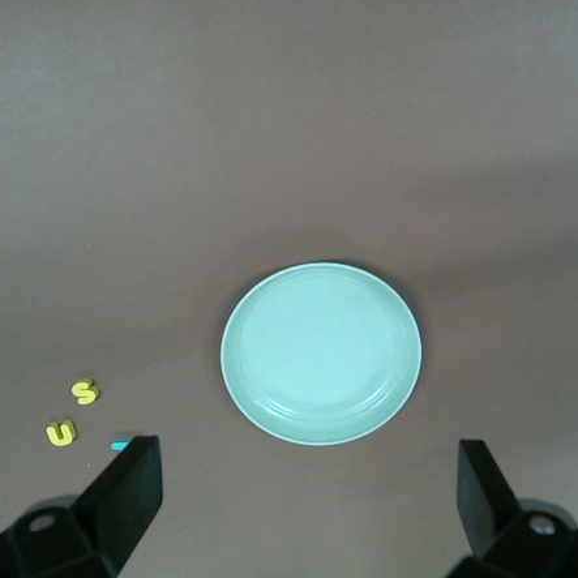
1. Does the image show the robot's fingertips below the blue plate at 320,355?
Yes.
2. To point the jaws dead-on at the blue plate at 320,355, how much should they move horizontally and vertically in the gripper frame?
Left by 14 millimetres / down by 73 millimetres.
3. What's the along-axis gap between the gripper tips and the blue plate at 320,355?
Approximately 352 millimetres.
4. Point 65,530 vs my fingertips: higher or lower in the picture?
Lower.
